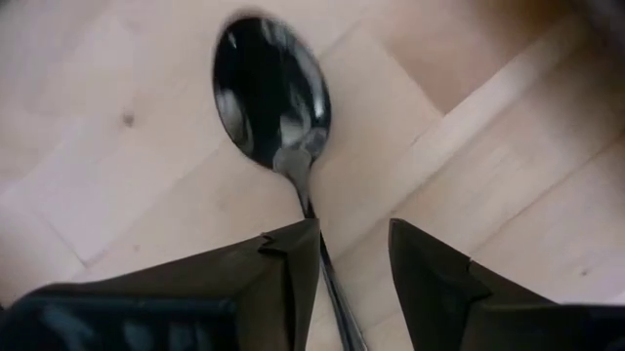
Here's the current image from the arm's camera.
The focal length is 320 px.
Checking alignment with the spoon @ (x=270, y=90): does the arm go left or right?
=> Left.
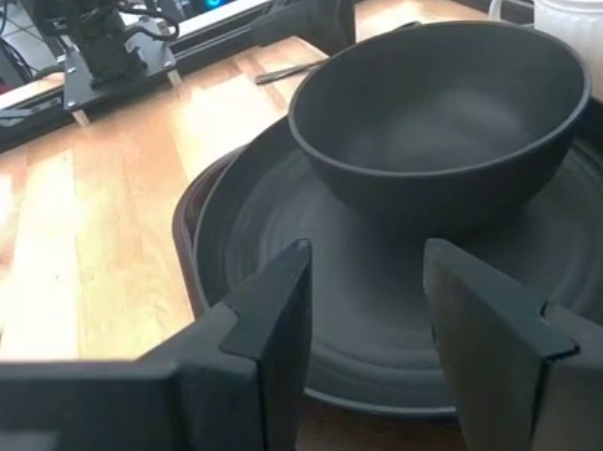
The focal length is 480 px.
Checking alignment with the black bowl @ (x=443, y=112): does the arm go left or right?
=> Right.
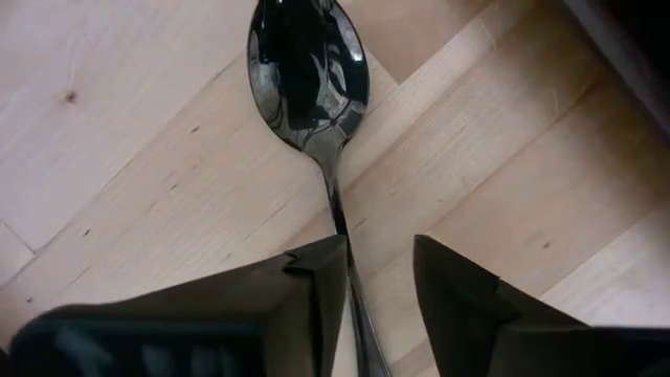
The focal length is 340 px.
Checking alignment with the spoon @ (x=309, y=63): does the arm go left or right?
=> Left.
